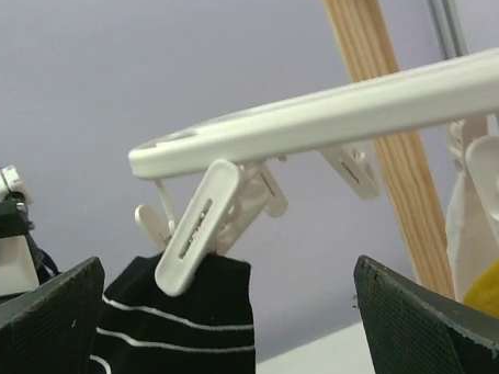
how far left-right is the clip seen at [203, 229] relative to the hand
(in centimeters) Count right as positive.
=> -1
